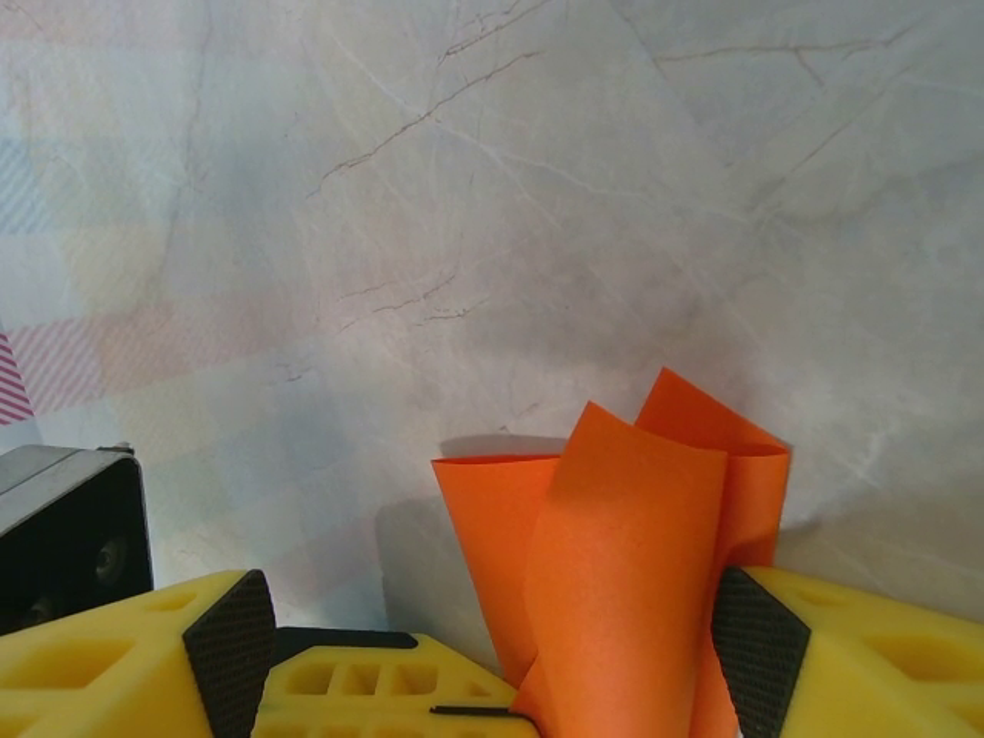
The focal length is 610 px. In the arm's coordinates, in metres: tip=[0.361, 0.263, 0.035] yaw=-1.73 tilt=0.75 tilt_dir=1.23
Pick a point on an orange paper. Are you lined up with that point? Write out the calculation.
Orange paper: at (600, 545)
Going straight down, the gripper lands at: (522, 577)
Error right in the image ≈ 0.014 m
Error up in the image ≈ 0.013 m
Image right, in the arm's axes = (cos(yaw), sin(yaw)) = (cos(-1.73), sin(-1.73)) = (-0.159, -0.987)
Image up, in the arm's axes = (-sin(yaw), cos(yaw)) = (0.987, -0.159)
Move = error right × image right + error up × image up = 0.014 × (-0.159, -0.987) + 0.013 × (0.987, -0.159) = (0.011, -0.016) m
Target = tip + move = (0.361, 0.263) + (0.011, -0.016) = (0.372, 0.247) m
Length of the move = √(0.011² + (-0.016)²) = 0.019 m
Lined up (within 0.02 m)? 0.019 < 0.02, so yes
